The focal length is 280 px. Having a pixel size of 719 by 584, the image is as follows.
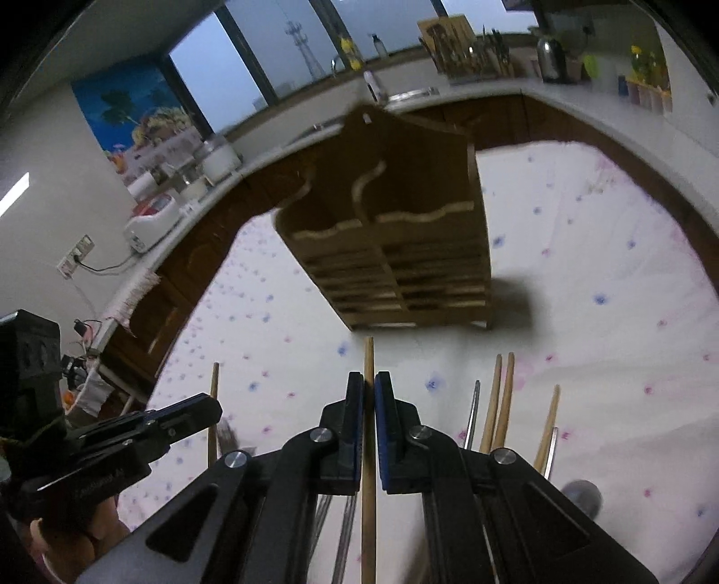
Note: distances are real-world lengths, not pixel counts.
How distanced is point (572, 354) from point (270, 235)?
52.4 cm

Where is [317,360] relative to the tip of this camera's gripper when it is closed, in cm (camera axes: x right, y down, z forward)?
(-4.7, 1.6, 13.3)

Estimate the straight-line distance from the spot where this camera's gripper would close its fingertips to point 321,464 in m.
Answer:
0.065

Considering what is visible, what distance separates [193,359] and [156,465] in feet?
0.570

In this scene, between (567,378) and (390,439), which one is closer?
(390,439)

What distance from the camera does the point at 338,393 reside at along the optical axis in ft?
0.749

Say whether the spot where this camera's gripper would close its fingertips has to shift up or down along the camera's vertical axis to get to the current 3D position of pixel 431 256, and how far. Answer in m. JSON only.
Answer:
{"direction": "up", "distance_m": 0.069}

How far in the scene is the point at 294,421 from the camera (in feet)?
0.738

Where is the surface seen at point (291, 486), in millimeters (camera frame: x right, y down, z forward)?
(-17, 41, 52)

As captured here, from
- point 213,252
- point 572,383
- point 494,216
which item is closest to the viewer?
point 572,383

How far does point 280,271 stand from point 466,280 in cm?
30.0

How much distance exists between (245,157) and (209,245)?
102.1 cm

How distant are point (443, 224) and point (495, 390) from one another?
4.77 inches

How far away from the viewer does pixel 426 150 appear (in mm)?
172

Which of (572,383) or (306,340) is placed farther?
(306,340)

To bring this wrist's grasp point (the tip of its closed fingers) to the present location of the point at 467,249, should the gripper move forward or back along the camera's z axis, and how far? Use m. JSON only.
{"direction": "forward", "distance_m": 0.031}

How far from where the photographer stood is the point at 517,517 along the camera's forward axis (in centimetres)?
4.0

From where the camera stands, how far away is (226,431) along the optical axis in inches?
9.59

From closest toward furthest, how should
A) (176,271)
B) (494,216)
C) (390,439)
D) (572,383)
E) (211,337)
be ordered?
(390,439)
(572,383)
(494,216)
(211,337)
(176,271)

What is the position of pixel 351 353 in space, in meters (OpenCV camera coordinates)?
(-0.012, 0.042, 0.252)

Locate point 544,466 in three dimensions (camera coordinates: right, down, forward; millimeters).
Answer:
(116, 102, 127)

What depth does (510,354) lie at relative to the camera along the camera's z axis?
0.621 ft

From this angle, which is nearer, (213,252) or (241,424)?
(241,424)

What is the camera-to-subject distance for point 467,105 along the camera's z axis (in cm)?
79.5

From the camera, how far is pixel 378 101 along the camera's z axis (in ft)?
3.818

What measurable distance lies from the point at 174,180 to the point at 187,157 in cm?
42.1

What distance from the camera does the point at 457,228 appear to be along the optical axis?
0.495 feet
